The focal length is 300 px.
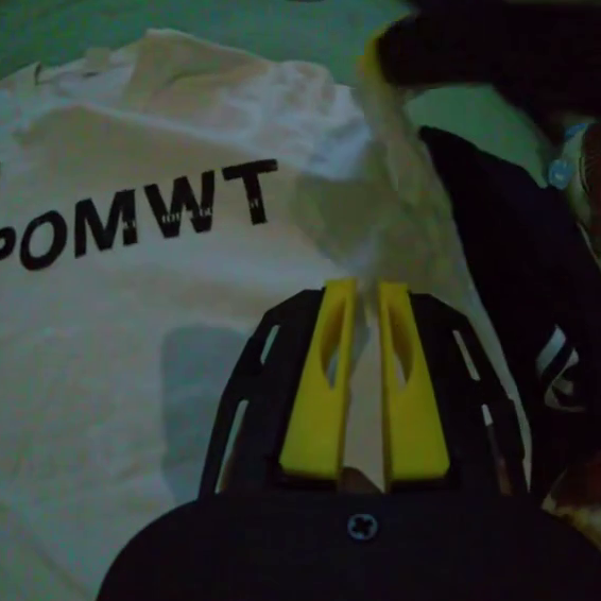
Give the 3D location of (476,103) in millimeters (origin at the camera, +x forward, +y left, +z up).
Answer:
(548, -403, 495)

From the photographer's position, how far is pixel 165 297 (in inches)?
8.96

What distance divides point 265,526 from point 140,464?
190mm

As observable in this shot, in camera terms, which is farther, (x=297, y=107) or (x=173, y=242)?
(x=297, y=107)

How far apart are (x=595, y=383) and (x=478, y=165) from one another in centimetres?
30.2

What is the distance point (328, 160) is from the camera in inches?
12.19

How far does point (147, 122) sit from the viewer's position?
27.7 centimetres

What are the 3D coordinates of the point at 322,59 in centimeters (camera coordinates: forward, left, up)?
(41.4, -1.4, 40.8)

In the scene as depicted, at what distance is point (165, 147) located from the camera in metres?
0.27

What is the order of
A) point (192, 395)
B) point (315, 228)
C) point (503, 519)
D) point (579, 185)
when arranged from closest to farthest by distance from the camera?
point (503, 519)
point (192, 395)
point (315, 228)
point (579, 185)

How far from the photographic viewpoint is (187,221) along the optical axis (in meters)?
0.25

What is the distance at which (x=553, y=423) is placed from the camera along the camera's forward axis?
242 millimetres

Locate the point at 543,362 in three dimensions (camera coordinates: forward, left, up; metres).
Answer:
(0.229, -0.242, -0.065)

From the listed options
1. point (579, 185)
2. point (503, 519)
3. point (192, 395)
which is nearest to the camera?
point (503, 519)

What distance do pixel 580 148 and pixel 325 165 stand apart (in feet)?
2.29

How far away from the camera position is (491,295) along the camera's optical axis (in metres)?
0.27

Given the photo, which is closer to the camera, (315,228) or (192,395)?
(192,395)

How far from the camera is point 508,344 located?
10.16 inches

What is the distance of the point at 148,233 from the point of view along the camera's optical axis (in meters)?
0.24

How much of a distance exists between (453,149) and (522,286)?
0.19 metres

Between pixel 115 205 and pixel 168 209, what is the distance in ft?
0.17

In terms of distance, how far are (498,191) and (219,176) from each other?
301mm
